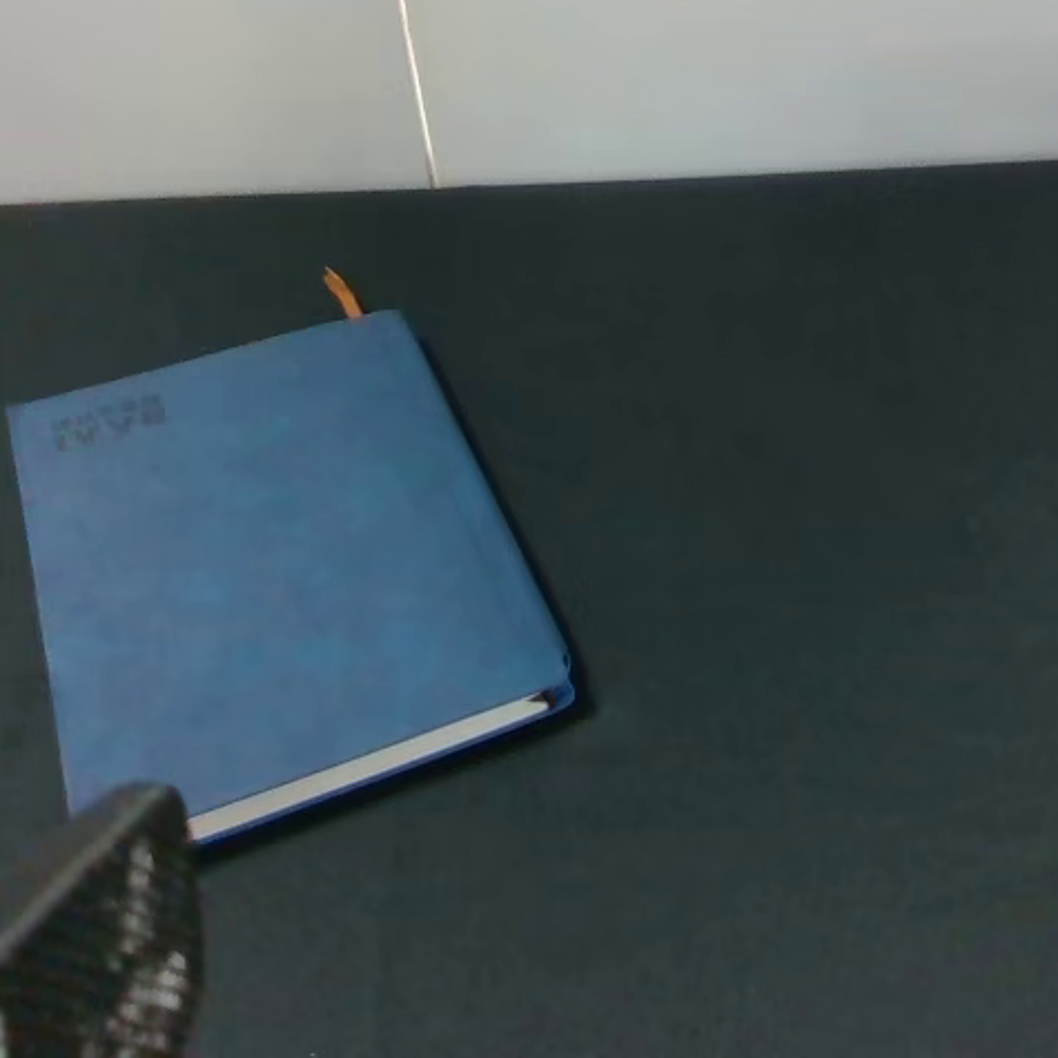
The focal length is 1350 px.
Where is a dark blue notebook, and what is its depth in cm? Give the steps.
Location: (266, 573)
Edges: (42, 643), (484, 477)
Size in pixels = √((484 - 42)² + (643 - 477)²) = 472 px
Real size ≈ 15.4 cm
Depth = focal length · real size / size in pixels = 1350 · 15.4 / 472 = 44.0 cm
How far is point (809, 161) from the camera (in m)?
0.67
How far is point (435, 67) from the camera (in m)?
0.62
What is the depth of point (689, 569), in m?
0.48
